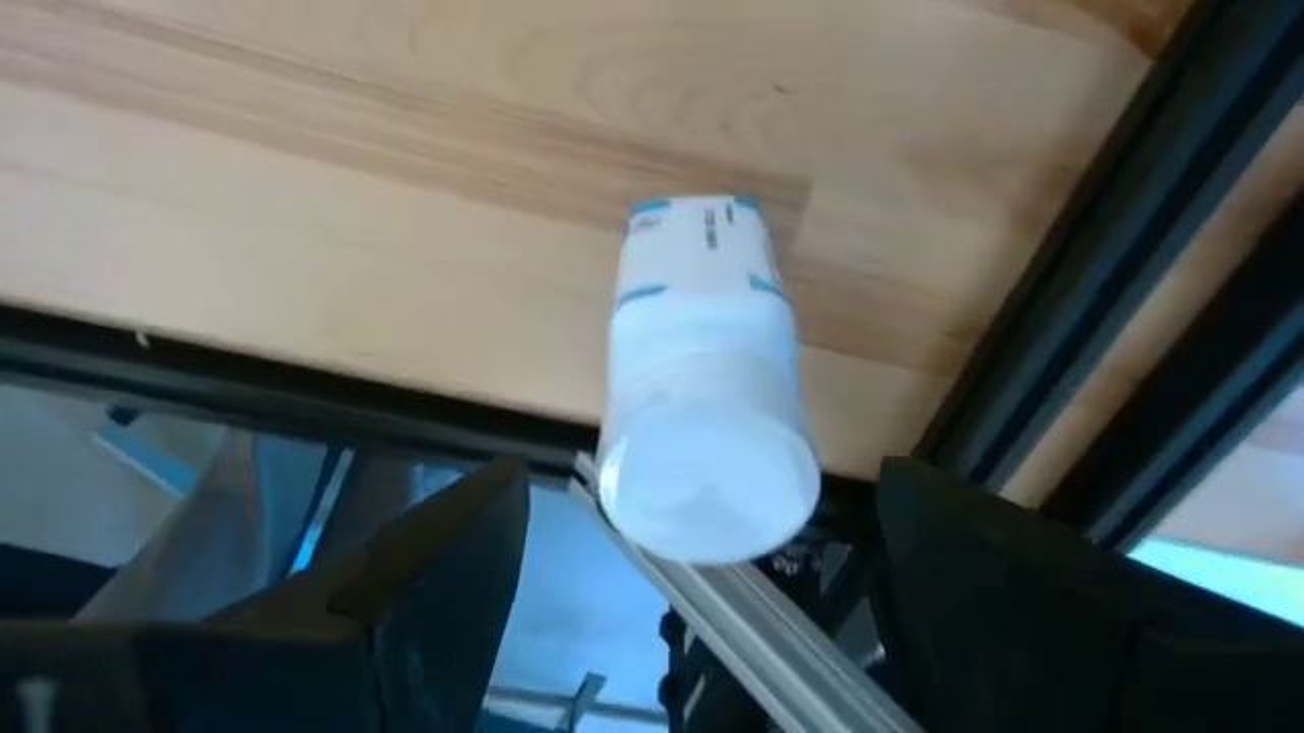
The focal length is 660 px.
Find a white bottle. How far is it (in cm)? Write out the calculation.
Pixel: (708, 467)
Opposite edges: (608, 385), (797, 375)
Size in the image = √((797 − 608)² + (385 − 375)²) = 189 px
Physical size ≈ 3.4 cm
Depth = focal length × physical size / size in the image = 660 × 3.4 / 189 = 11.9 cm
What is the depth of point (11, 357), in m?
0.207
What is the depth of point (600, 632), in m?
1.643
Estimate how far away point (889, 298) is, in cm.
18.5
